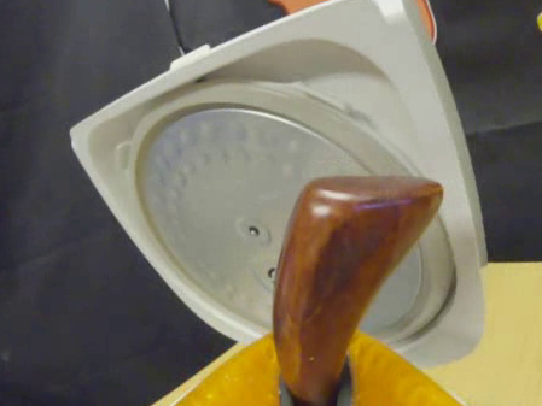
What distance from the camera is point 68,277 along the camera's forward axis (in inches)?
32.33

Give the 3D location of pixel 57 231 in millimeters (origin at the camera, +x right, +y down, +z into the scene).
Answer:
(-510, 86, 820)

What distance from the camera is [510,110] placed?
0.52m

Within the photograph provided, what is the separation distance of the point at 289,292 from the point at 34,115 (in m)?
0.95

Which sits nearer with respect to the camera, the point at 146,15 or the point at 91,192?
the point at 146,15

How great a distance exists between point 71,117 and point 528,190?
936 mm

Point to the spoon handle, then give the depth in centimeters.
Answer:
(336,278), 7.9 centimeters

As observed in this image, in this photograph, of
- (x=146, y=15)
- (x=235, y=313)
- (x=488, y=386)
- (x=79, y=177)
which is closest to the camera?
(x=235, y=313)

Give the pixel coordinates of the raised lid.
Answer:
(295, 176)

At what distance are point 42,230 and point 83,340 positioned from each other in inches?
12.35

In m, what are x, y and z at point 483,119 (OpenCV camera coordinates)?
(0.349, -0.152, 0.554)

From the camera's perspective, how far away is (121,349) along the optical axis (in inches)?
34.31

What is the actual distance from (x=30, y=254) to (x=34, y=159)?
0.844 ft

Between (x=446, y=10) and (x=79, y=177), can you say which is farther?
(x=79, y=177)

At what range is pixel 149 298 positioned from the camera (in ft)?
3.09

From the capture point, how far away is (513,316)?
412 mm

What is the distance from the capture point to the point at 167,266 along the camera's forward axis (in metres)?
0.28

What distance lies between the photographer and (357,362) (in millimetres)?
112

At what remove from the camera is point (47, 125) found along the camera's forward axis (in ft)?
2.59
